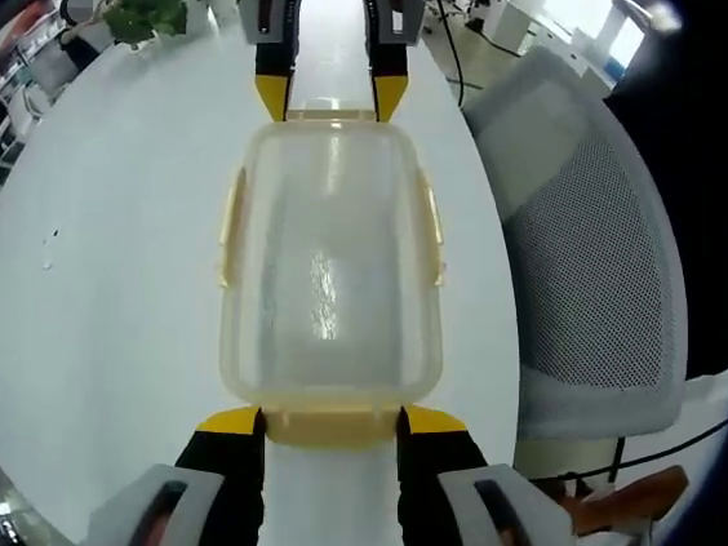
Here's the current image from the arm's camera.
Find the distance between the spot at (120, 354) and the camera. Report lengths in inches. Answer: Approximately 7.0 in
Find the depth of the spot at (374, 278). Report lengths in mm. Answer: Approximately 188 mm
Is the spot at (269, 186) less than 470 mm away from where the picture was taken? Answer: Yes
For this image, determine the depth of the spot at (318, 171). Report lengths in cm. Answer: Approximately 20.1 cm
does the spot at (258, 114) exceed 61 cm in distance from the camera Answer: No
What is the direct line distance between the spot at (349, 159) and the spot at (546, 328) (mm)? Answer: Approximately 265 mm
